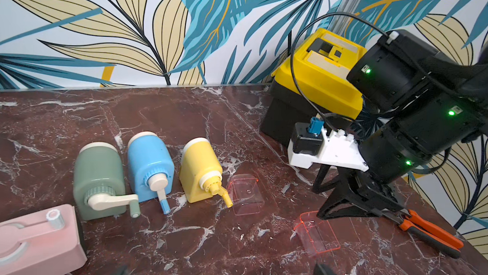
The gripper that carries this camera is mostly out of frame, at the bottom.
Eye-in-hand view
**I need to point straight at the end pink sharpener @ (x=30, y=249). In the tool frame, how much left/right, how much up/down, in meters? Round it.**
Left: 0.19 meters, then down: 0.09 meters

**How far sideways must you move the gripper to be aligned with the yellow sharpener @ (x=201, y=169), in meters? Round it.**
Left: 0.03 meters

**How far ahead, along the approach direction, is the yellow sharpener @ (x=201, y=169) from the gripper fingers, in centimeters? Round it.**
Around 21 centimeters

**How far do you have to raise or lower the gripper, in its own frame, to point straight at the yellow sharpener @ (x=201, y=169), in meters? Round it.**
Down: 0.08 meters

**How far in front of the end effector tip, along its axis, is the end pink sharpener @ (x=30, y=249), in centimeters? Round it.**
Around 9 centimeters

